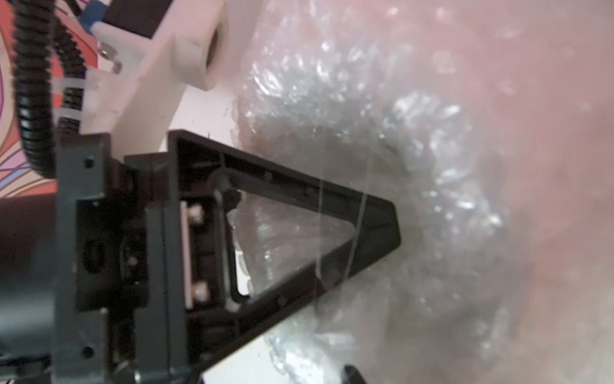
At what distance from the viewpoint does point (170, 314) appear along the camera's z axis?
10.5 centimetres

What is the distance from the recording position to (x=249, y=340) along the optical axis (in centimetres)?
11.1

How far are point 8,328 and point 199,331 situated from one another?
2.71 inches

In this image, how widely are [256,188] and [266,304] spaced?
1.45 inches

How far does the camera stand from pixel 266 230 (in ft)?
0.444

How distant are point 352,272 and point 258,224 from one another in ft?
0.124

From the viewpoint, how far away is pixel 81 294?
0.326 feet

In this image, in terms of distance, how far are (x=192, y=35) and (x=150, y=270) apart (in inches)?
3.74

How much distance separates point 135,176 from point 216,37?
0.077m

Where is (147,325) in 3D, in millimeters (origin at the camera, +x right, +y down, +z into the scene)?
(-47, 36, 104)

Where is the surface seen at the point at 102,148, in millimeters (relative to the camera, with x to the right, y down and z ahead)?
(-63, -13, 107)

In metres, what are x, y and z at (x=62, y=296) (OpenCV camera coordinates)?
(-0.068, 0.027, 0.097)

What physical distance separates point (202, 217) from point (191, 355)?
39 mm

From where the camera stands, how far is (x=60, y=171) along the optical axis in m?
0.103

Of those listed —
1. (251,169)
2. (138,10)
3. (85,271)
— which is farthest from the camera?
(138,10)

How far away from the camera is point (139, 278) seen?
12.3 centimetres

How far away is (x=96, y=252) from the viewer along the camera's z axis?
109mm

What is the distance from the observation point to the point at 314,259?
0.128 m

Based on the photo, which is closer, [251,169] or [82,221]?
[82,221]

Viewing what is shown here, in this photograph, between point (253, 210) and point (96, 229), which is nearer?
point (96, 229)

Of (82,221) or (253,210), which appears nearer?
(82,221)

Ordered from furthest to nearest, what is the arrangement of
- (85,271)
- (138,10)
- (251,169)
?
(138,10) > (251,169) > (85,271)

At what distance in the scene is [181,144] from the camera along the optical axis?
0.117 m
